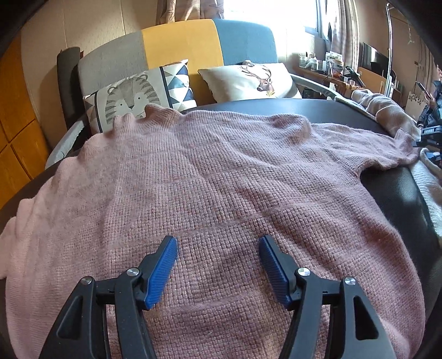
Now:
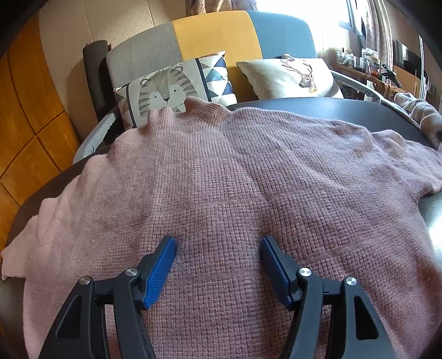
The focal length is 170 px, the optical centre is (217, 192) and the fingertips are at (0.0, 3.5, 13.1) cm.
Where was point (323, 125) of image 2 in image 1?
[262, 121]
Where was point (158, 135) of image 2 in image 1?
[121, 137]
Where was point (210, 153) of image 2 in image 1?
[161, 149]
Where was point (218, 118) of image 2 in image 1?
[171, 121]
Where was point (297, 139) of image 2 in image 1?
[235, 133]
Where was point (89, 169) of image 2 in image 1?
[61, 169]
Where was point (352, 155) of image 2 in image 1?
[286, 142]
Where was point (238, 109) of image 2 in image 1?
[189, 112]
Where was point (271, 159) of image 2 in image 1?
[209, 149]
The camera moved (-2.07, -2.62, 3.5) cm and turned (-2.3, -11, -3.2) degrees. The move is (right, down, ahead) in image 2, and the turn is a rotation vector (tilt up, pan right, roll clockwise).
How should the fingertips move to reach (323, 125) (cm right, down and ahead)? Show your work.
In image 1: (262, 121)
Lens distortion: too large to triangulate
Depth ≈ 19.0 cm
Right of the camera ≈ 14.7 cm
Down from the camera ≈ -9.4 cm
Offset = (right, down, depth) - fingertips = (14.7, -9.4, 19.0) - (0.0, 3.5, 13.1) = (14.7, -12.9, 5.9) cm
Is that point where the fingertips would close? no
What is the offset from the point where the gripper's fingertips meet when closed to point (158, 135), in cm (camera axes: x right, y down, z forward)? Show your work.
In image 1: (121, 137)
Lens distortion: too large to triangulate
Depth ≈ 23.3 cm
Right of the camera ≈ -8.9 cm
Down from the camera ≈ -8.6 cm
Offset = (right, down, depth) - fingertips = (-8.9, -8.6, 23.3) - (0.0, 3.5, 13.1) = (-8.9, -12.1, 10.2) cm
Is that point where the fingertips would close? no
